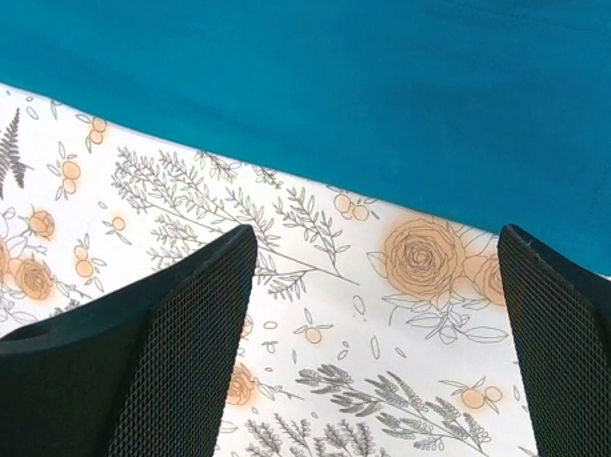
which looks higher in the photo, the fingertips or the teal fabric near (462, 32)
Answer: the teal fabric near (462, 32)
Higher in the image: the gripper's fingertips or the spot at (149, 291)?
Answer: the gripper's fingertips
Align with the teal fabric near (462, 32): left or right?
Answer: right
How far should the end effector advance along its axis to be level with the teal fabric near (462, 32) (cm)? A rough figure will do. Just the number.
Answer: 11
